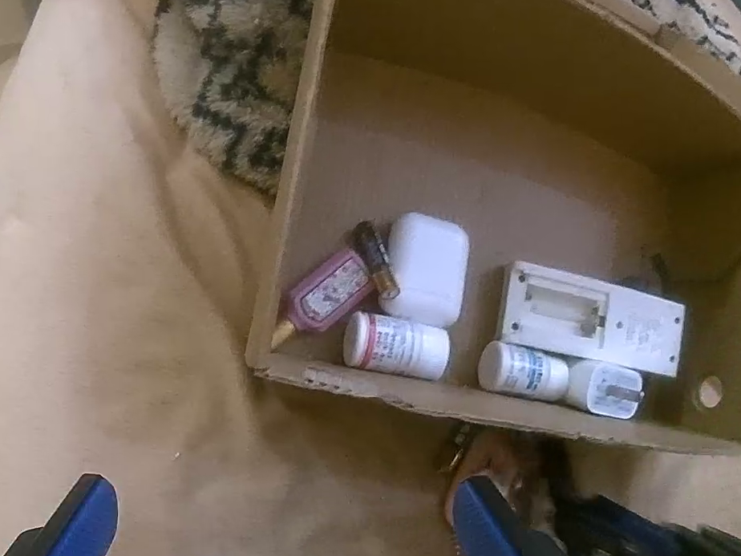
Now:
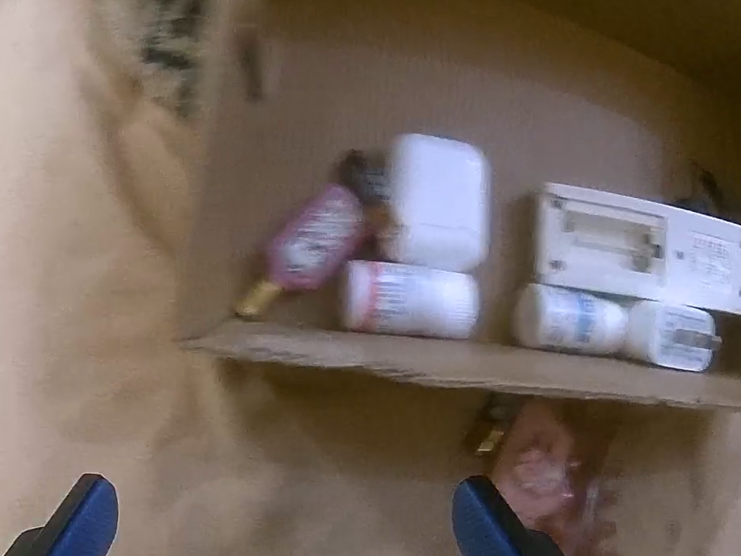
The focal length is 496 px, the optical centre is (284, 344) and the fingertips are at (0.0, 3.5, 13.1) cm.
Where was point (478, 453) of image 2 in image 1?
[441, 470]
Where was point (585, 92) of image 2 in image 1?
[558, 181]
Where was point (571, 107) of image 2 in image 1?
[545, 194]
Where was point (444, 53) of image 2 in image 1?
[447, 142]
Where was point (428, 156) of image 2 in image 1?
[424, 232]
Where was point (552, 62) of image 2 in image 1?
[536, 154]
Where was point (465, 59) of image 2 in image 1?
[463, 149]
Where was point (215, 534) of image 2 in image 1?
[230, 522]
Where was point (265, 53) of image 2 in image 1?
[312, 135]
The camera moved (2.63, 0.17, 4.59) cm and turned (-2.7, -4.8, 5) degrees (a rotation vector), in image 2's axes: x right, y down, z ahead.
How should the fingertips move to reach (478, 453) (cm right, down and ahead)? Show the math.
In image 1: (441, 470)
Lens distortion: too large to triangulate
Estimated depth ≈ 18.4 cm
Right of the camera ≈ 7.7 cm
Down from the camera ≈ 4.4 cm
From the fingertips = (right, down, depth) − fingertips = (7.7, 4.4, 18.4) − (0.0, 3.5, 13.1) = (7.7, 0.9, 5.3) cm
Between the fingers? no
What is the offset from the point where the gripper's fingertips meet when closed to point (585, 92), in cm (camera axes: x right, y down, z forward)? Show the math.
In image 1: (558, 181)
Lens distortion: too large to triangulate
Estimated depth ≈ 19.4 cm
Right of the camera ≈ 15.3 cm
Down from the camera ≈ -12.8 cm
From the fingertips = (right, down, depth) − fingertips = (15.3, -12.8, 19.4) − (0.0, 3.5, 13.1) = (15.3, -16.3, 6.3) cm
Between the fingers? no
